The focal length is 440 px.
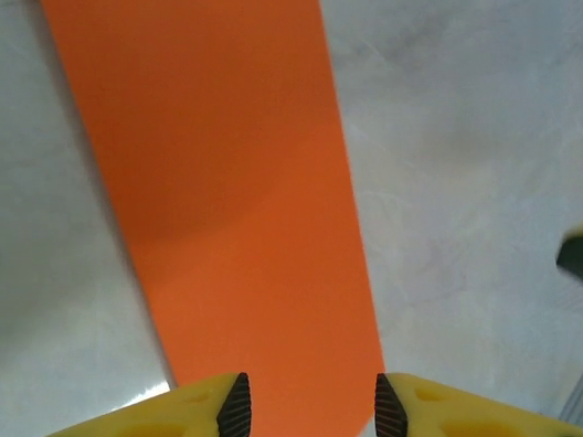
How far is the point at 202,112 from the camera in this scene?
0.129 meters

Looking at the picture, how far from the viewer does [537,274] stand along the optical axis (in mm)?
339

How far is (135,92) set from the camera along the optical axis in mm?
115

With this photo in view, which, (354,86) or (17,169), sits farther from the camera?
(354,86)

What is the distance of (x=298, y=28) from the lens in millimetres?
150

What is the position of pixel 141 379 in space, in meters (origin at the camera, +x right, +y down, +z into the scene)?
(-0.042, 0.046, 0.123)

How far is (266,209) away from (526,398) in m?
0.329

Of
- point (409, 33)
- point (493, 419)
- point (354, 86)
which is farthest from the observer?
point (409, 33)

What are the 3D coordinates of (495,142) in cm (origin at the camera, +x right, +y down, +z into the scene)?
(12.6, -4.7, 26.3)

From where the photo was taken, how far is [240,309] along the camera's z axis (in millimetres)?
144

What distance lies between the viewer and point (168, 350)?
128 mm

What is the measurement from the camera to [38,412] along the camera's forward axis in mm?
106

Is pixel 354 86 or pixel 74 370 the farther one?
pixel 354 86

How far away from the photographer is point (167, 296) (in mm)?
126

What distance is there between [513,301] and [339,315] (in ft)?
0.646

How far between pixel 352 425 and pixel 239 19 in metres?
0.170

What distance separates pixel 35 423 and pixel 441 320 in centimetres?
19.7

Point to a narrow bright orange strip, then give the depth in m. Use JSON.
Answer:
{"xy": [237, 185], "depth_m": 0.139}
